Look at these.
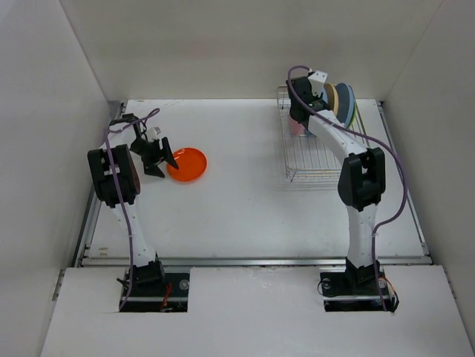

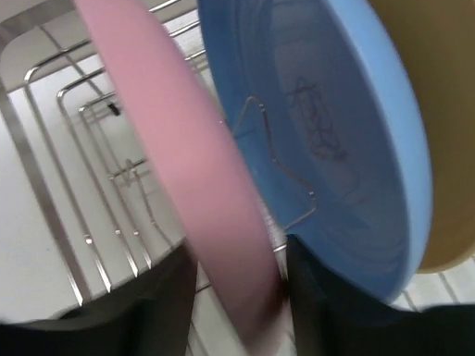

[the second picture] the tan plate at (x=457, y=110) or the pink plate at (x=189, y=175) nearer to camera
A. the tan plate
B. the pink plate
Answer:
B.
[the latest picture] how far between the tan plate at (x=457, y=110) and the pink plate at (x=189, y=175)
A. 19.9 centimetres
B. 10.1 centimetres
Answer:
B.
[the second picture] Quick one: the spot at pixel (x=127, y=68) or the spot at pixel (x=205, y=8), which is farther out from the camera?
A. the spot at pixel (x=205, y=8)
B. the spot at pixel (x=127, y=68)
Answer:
A.
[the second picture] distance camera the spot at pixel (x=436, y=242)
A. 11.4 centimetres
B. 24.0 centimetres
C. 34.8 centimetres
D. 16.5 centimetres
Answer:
D.
